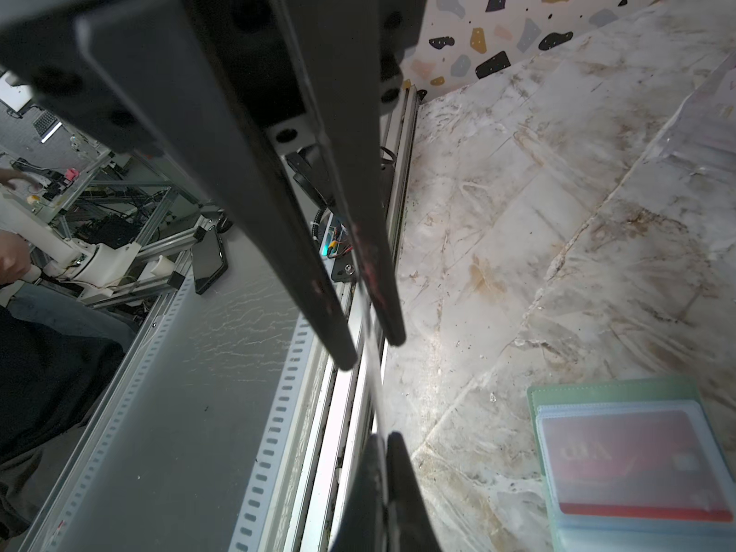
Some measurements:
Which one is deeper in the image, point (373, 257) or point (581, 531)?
point (581, 531)
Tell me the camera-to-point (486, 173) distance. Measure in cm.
38.9 cm
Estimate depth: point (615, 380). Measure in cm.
22.2 cm
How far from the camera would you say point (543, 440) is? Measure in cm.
21.8 cm
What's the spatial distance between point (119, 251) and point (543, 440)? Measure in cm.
101.0 cm
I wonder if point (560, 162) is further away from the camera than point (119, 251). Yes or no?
no
